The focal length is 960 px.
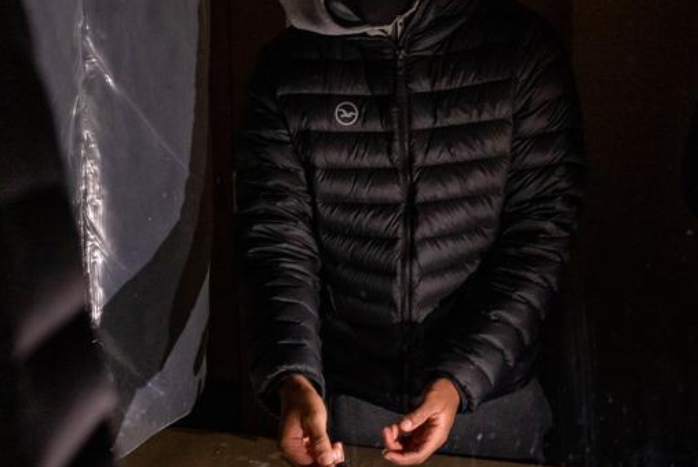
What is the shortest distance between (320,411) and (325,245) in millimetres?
171

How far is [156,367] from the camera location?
101 centimetres

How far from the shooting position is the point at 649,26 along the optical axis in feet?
2.71

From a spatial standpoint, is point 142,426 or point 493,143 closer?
point 493,143

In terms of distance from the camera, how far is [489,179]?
2.90 ft

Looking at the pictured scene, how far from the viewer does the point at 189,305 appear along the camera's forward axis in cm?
98

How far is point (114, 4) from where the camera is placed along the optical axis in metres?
0.99

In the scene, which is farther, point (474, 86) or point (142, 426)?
point (142, 426)

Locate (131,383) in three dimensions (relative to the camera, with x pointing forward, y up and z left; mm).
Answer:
(1022, -162, 235)

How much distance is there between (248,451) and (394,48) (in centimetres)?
44

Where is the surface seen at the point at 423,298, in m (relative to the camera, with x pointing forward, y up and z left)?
(0.91, -0.06, -0.07)

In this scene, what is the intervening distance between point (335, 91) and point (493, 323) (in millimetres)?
262

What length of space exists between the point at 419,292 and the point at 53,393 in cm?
60

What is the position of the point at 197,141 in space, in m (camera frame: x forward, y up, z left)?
(0.97, 0.09, 0.15)

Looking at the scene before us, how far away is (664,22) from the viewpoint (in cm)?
82

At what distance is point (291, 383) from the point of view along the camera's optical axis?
3.15ft

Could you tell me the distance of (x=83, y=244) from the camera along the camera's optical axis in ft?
3.24

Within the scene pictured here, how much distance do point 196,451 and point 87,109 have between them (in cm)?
38

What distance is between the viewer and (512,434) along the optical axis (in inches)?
36.1

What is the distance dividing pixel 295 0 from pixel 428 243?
0.26m
